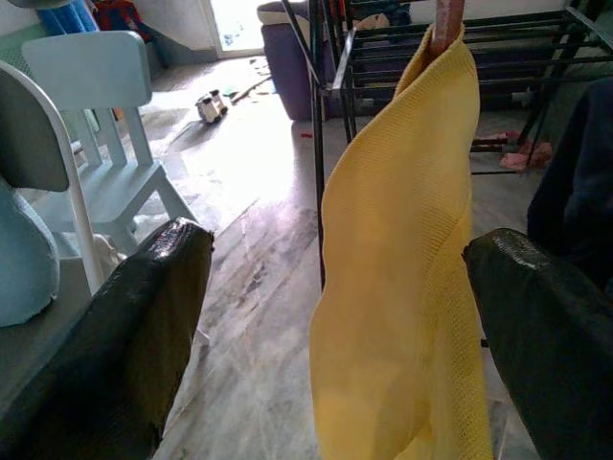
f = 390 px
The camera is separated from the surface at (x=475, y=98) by 10.4 cm.
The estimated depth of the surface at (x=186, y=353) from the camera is 8.2 cm.
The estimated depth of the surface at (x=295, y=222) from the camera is 117.7 cm.
